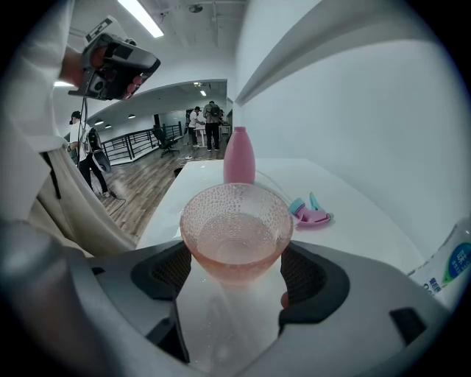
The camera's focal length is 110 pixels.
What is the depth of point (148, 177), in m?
2.083
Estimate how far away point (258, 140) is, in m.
1.466
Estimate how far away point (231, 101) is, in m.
2.701
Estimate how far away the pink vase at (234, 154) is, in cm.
24.7
